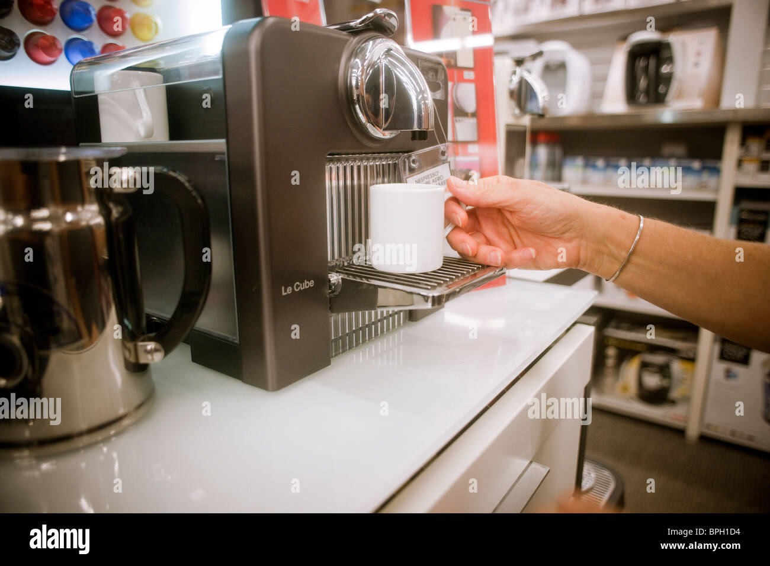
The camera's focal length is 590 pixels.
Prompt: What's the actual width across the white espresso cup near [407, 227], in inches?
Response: I'd put it at 2.3 inches.

